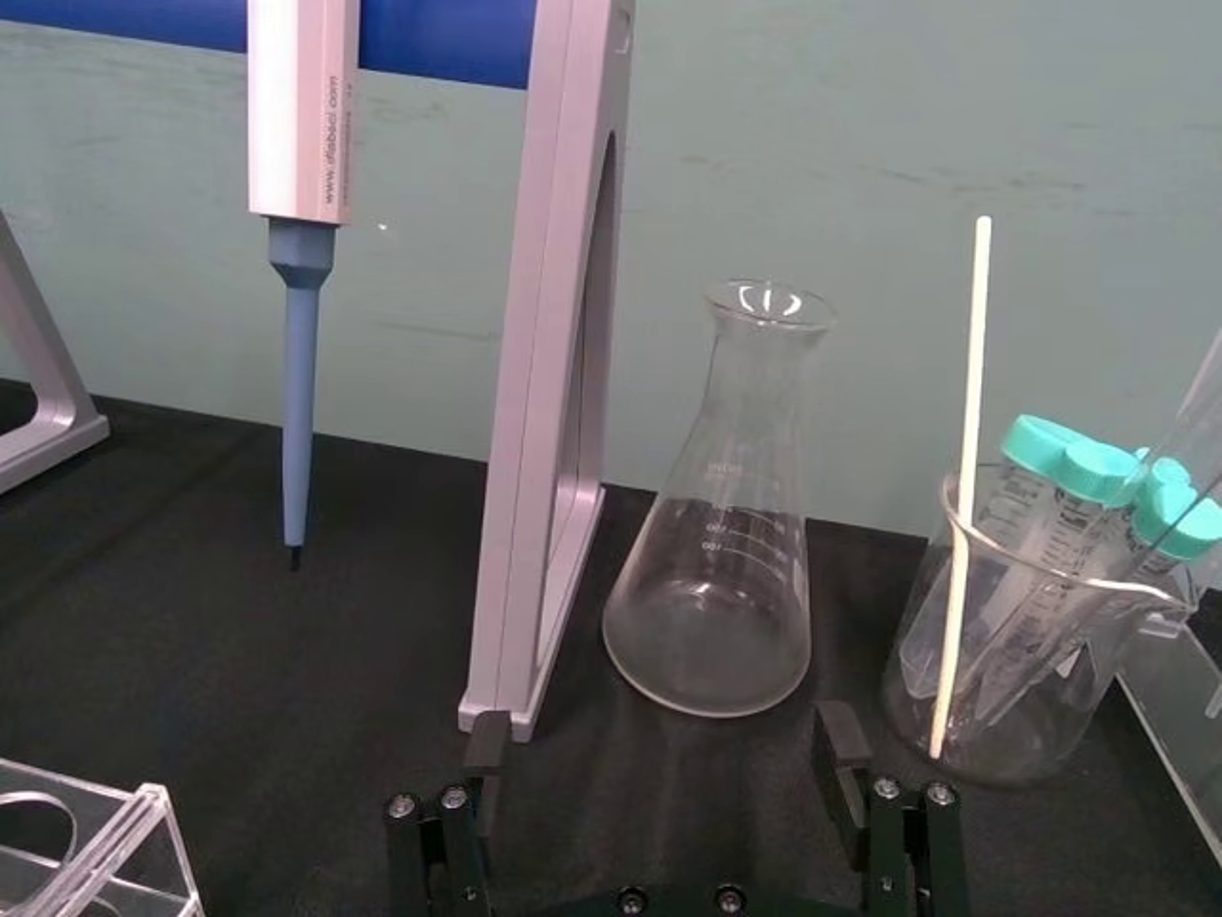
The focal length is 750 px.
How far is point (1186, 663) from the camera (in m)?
0.309
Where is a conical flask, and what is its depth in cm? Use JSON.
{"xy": [707, 619], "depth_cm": 25.9}
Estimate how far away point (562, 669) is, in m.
0.294
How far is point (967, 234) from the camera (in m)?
0.559
